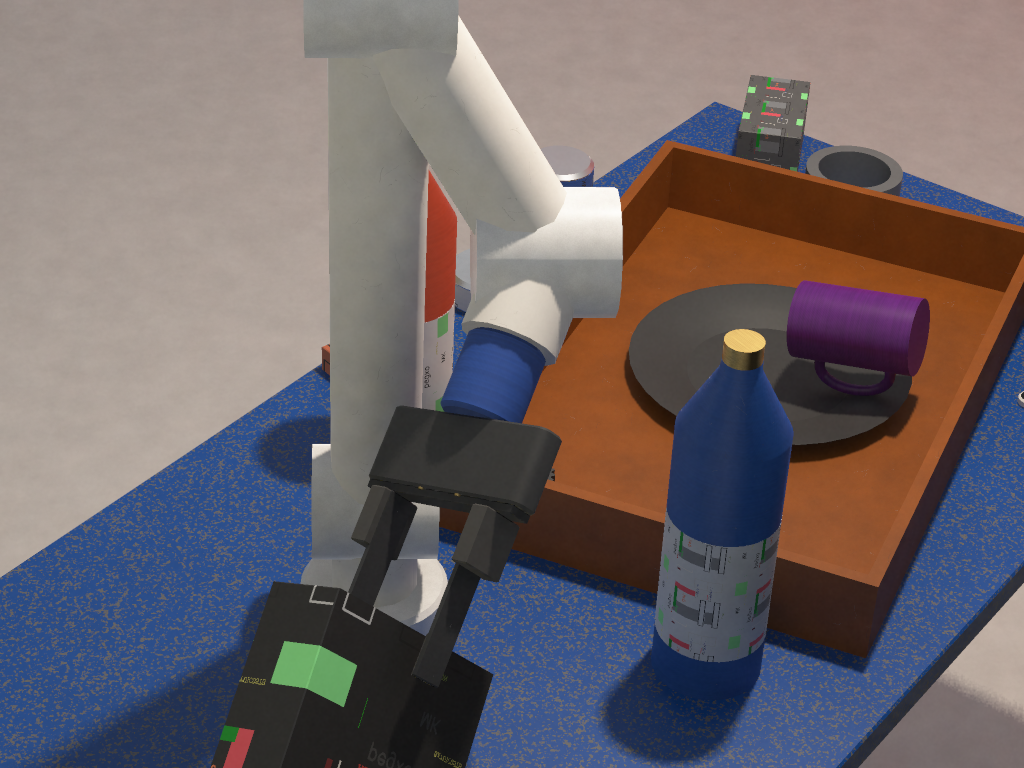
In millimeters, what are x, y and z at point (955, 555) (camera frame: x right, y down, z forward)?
(379, 147, 1948)

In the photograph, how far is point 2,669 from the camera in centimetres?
178.4

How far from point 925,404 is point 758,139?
40.9 cm

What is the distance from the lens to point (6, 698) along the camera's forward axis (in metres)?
1.757

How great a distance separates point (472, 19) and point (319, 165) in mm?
665

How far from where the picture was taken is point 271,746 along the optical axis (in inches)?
55.24

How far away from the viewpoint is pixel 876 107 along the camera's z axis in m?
4.353

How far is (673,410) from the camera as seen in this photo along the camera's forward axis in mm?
2066

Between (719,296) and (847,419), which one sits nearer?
(847,419)

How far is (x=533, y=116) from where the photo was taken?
168.02 inches

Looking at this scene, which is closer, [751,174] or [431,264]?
[431,264]

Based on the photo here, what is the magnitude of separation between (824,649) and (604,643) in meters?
0.178

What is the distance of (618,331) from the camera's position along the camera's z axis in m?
2.203

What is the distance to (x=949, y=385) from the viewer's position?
7.056 ft

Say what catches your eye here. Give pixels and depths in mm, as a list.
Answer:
- box (773, 121): 2415 mm

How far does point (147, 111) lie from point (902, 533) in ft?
8.686

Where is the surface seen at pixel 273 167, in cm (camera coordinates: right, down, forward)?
(-42.6, -38.7, 407.3)
